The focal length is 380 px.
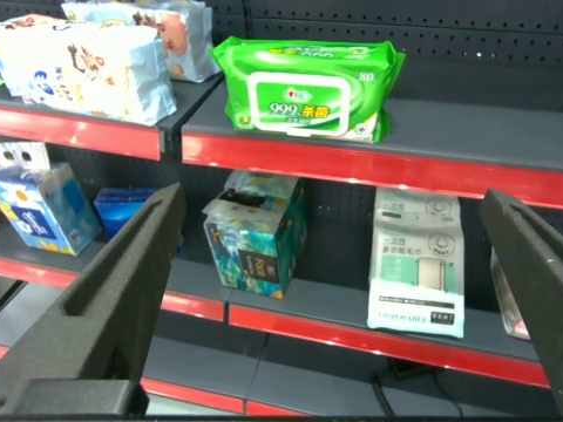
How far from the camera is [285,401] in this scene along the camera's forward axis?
0.91 m

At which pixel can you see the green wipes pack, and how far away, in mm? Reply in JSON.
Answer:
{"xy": [306, 89], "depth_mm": 419}

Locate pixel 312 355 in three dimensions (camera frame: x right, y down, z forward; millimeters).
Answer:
(82, 375, 998)

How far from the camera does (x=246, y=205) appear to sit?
2.199 ft

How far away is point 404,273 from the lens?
0.69 m

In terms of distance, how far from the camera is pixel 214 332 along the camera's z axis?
1.05m

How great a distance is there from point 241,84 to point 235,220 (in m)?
0.26

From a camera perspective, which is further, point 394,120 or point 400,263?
point 400,263

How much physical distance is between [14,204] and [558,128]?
91.3 cm

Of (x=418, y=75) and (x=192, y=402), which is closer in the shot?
(x=418, y=75)

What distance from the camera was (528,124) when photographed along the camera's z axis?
18.66 inches

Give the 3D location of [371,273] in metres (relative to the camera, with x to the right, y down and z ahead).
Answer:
(0.166, 0.115, 0.705)

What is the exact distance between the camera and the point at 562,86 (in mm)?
548

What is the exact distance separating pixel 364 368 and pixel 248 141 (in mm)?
736

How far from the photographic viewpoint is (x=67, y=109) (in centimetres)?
51.8

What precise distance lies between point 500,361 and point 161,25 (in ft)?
2.47

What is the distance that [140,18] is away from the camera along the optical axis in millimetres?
547

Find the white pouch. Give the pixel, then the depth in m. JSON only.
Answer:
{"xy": [418, 260], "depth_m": 0.692}
